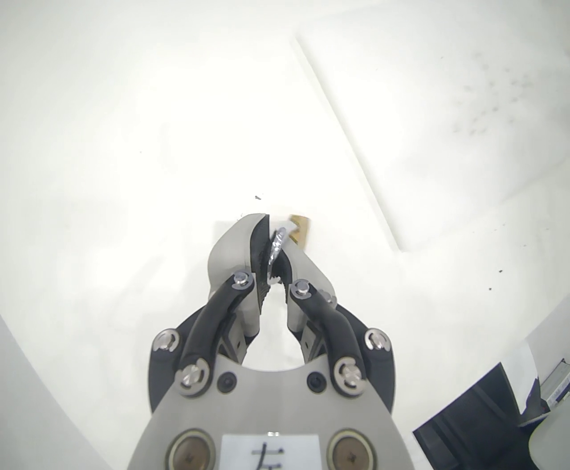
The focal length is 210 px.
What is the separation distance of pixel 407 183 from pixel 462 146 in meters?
0.065

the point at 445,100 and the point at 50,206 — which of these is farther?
the point at 445,100

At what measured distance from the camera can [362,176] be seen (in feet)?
0.560

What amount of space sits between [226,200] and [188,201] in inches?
1.12

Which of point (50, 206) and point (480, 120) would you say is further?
point (480, 120)

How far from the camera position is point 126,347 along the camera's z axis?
0.158 meters

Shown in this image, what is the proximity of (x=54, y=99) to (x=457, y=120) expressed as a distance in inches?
12.93

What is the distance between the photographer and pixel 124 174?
0.153m

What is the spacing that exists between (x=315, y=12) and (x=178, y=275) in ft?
0.778

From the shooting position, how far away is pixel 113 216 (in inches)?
6.03

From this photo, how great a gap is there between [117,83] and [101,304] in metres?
0.167

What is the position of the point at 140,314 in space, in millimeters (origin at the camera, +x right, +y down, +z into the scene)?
(-104, 60, 158)

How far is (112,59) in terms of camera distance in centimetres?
14.8

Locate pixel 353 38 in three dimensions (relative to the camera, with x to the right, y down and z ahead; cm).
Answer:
(6.2, -16.2, 16.5)

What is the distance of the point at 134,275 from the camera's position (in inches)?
6.16

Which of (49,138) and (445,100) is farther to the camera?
(445,100)

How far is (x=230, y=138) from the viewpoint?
15.9cm

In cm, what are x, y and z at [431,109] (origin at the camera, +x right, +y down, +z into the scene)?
(13.1, -10.8, 17.3)

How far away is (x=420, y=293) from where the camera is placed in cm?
18.2

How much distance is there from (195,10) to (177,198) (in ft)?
0.485

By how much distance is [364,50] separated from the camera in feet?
0.544
